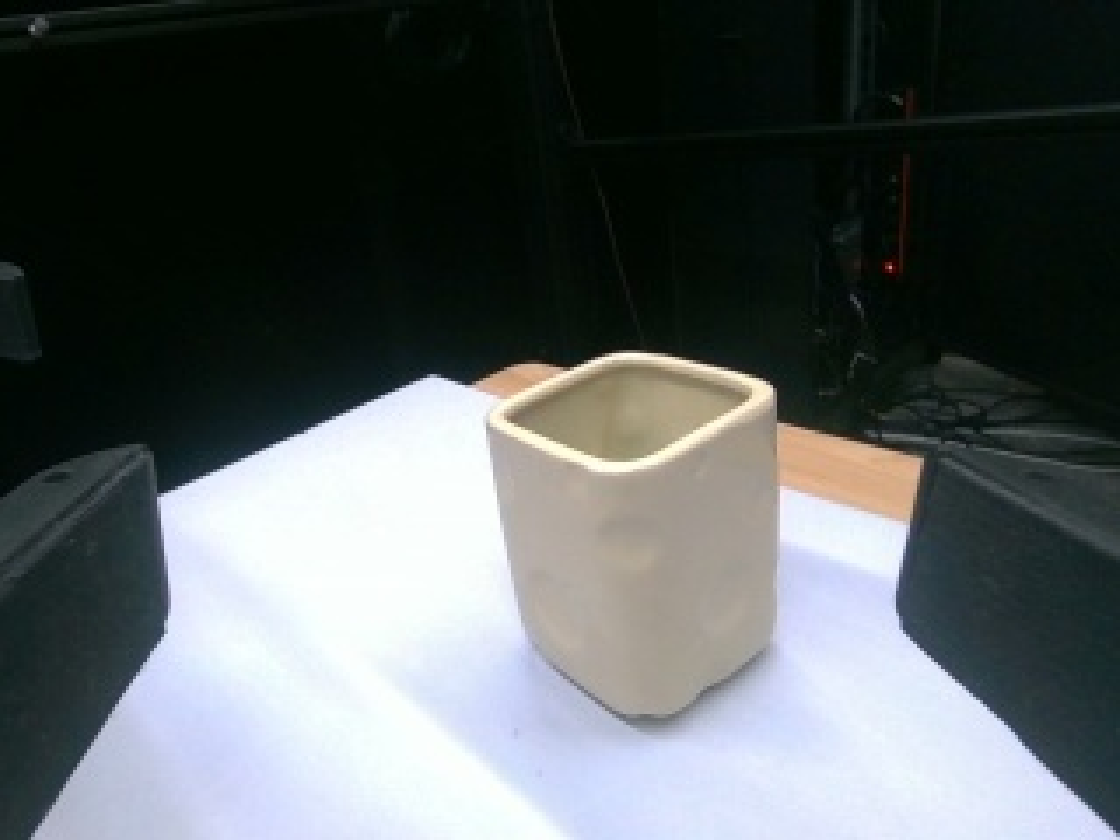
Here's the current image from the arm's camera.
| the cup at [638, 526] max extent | 136 millimetres |
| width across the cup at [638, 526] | 96 millimetres |
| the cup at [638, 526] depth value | 233 millimetres |
